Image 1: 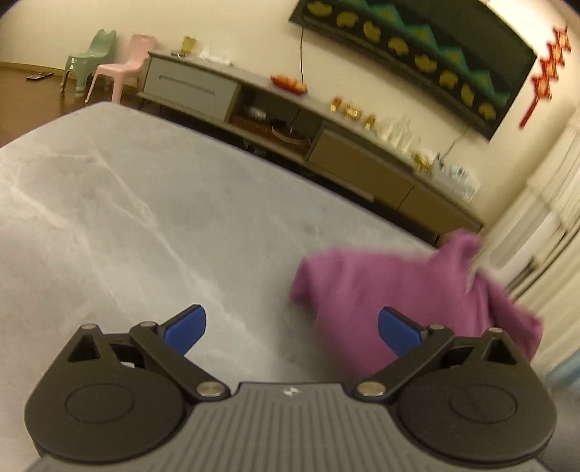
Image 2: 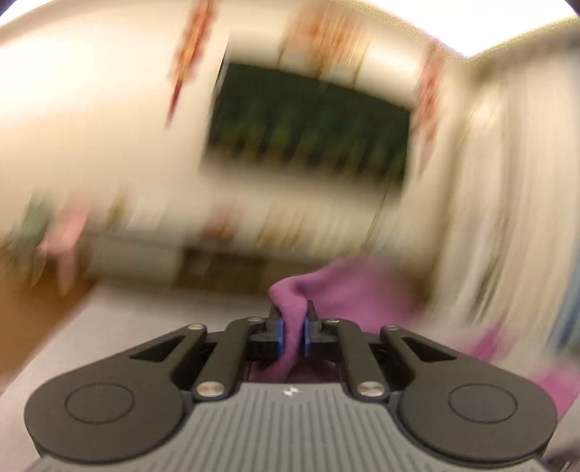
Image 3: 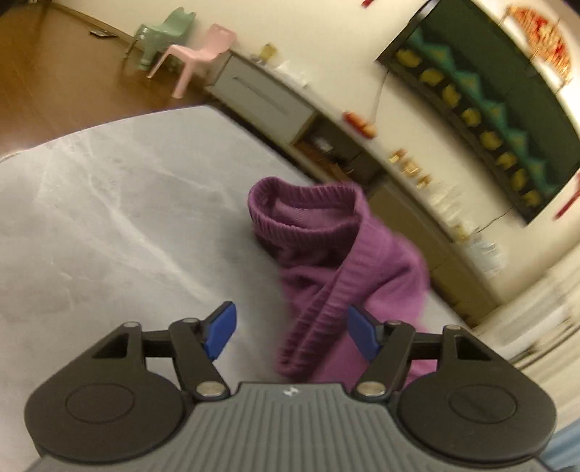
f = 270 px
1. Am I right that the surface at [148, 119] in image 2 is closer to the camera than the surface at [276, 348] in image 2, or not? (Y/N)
N
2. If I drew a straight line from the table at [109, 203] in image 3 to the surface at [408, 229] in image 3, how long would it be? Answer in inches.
Just about 53.8 inches.
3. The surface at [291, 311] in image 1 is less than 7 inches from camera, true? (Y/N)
N
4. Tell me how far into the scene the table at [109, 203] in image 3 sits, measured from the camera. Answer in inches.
8.4 inches, roughly.
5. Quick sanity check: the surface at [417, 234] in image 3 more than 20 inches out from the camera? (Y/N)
Y
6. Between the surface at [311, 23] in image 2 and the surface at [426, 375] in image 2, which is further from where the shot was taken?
The surface at [311, 23] in image 2, it's more distant.
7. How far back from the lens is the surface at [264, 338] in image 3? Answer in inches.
9.1 inches.
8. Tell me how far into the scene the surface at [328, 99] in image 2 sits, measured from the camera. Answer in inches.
Looks like 50.5 inches.
